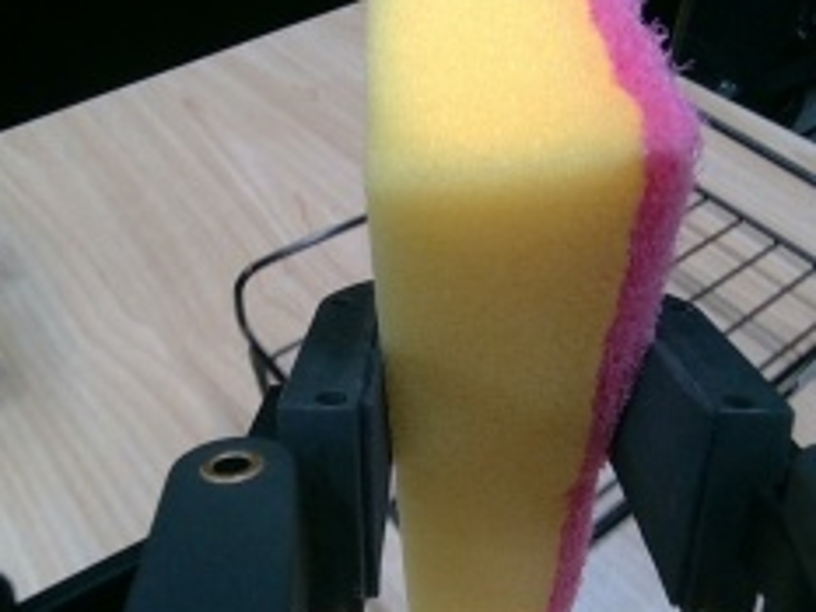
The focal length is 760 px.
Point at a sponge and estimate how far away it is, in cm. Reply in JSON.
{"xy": [530, 113], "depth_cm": 5.7}
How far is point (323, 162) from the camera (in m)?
0.39
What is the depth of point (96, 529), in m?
0.26
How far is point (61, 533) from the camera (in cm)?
25.6
